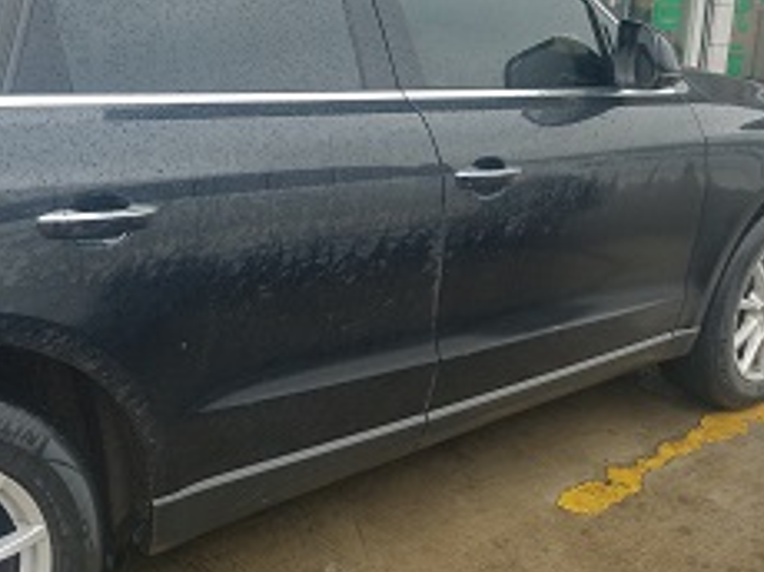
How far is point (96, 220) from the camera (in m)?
1.65
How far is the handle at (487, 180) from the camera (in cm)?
226.5
